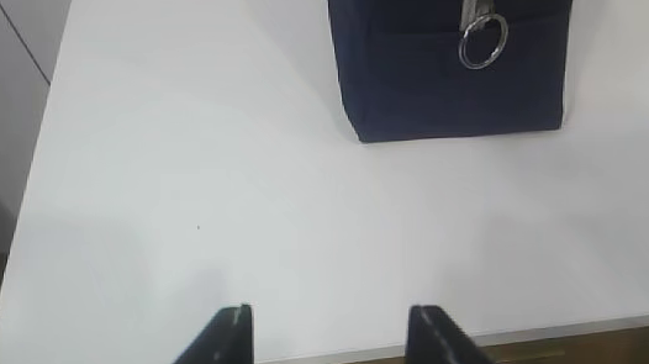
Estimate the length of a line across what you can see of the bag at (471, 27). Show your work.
True size ≈ 15.4 cm
Edges: (331, 27), (568, 27)
Size in pixels = 568 − 331 = 237 px
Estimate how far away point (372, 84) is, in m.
0.394
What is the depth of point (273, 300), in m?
0.378
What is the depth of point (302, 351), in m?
0.358
